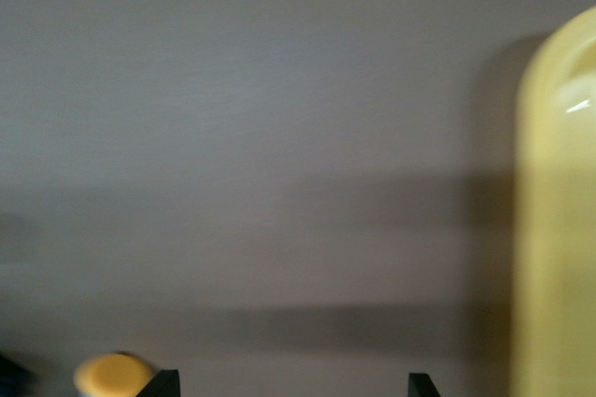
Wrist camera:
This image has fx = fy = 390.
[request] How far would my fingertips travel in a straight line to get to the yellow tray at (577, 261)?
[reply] roughly 171 mm
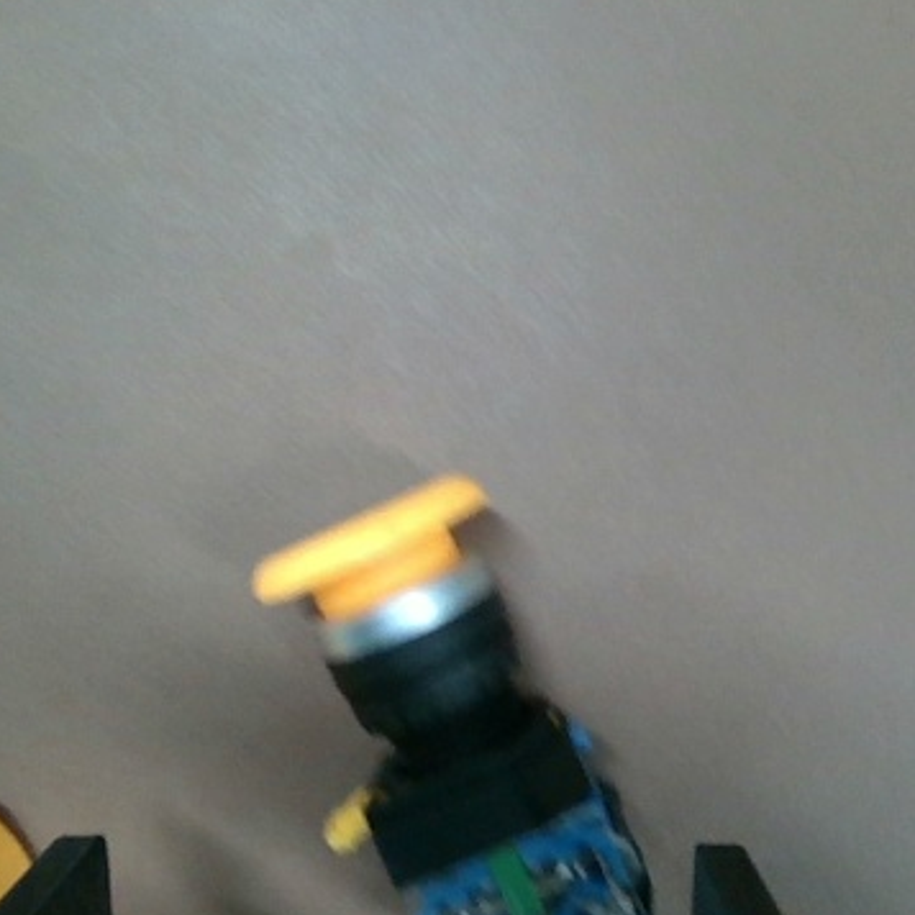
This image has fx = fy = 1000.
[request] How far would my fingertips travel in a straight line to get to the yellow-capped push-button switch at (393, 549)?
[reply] roughly 58 mm
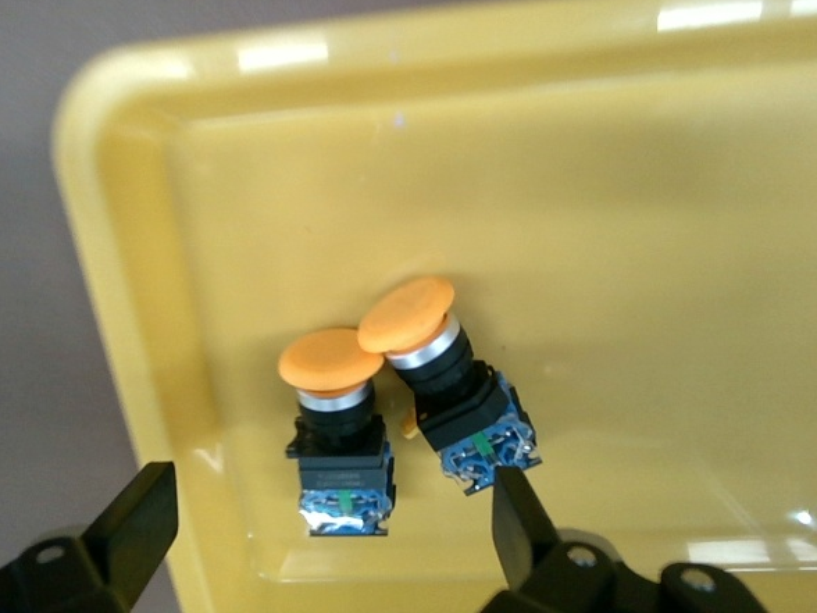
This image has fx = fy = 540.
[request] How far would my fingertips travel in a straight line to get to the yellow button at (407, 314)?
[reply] roughly 59 mm
